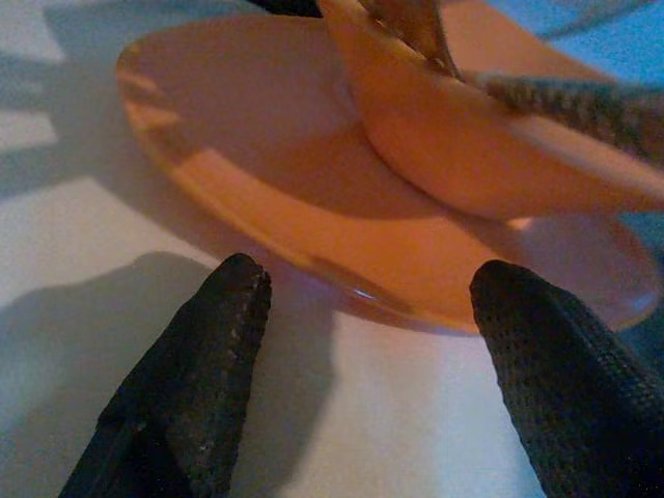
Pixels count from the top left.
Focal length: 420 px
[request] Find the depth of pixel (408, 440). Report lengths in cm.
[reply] 10.7 cm.
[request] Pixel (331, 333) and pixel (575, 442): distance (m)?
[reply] 0.067 m.
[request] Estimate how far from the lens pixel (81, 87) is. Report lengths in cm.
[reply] 14.8 cm.
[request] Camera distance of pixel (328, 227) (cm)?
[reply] 13.0 cm.
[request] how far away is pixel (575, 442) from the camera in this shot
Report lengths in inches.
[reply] 2.5 in.
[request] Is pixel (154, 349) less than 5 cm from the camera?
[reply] No.
